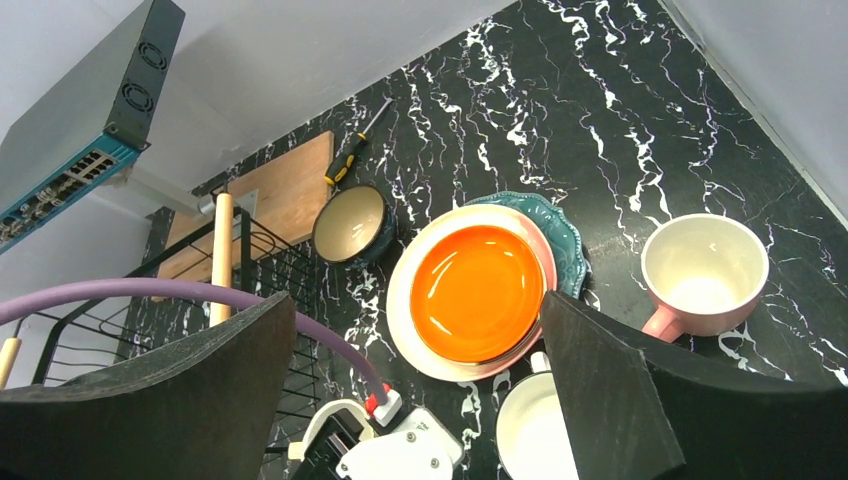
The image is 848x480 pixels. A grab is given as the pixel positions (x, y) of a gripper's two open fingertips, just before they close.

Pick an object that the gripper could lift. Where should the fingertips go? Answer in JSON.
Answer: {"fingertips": [[645, 301], [759, 312]]}

